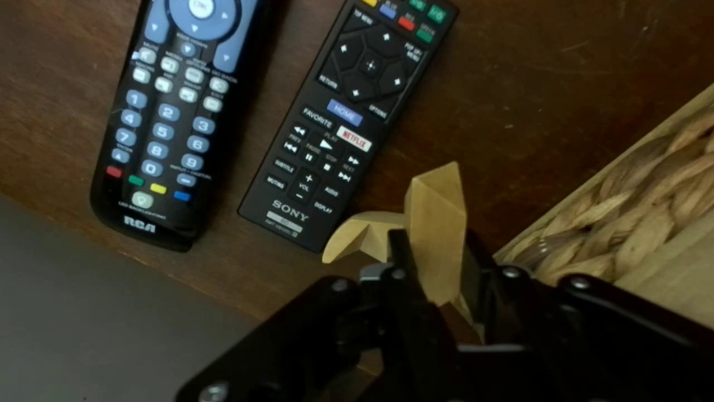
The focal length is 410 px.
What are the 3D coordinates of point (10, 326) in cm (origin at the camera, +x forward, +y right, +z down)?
(22.5, -19.2, 6.7)

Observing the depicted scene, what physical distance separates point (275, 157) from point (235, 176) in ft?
0.097

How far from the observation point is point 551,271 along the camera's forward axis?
180mm

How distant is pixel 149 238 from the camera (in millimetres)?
190

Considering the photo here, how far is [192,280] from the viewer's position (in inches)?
8.62

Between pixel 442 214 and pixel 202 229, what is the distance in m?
0.125

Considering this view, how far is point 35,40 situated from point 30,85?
2.0cm

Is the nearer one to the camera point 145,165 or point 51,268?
point 145,165

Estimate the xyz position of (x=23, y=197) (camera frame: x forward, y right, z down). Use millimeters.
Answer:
(201, -165, -3)

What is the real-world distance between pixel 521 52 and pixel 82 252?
24.2 centimetres

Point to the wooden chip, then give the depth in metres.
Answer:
(434, 223), 0.158 metres

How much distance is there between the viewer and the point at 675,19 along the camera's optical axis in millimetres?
195

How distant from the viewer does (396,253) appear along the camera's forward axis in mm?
146

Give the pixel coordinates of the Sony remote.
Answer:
[340,123]

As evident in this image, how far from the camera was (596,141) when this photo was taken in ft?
0.690

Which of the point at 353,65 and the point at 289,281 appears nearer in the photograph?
the point at 353,65

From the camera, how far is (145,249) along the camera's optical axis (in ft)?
0.697

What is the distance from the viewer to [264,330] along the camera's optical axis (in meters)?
0.100

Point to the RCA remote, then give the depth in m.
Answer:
(168,123), 0.172 m
